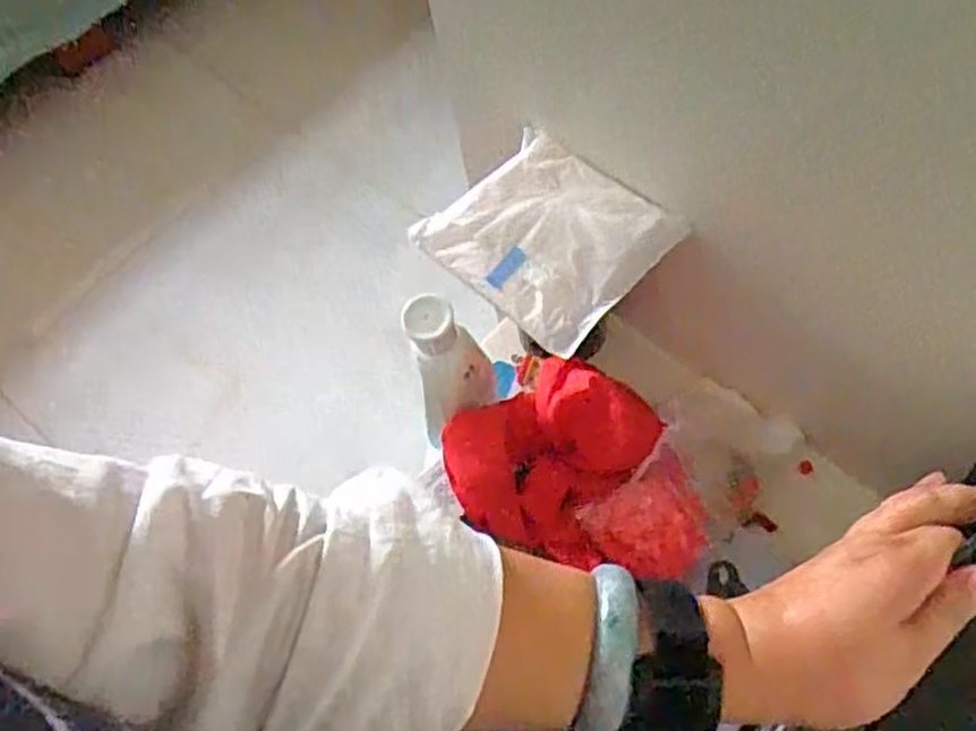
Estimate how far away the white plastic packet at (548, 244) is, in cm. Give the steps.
Opposite edges: (410, 238), (688, 229)
Physical size ≈ 16.4 cm
Size in the image = √((688 − 410)² + (238 − 229)²) = 278 px
Focal length ≈ 810 px
Distance = focal length × physical size / size in the image = 810 × 16.4 / 278 = 47.8 cm
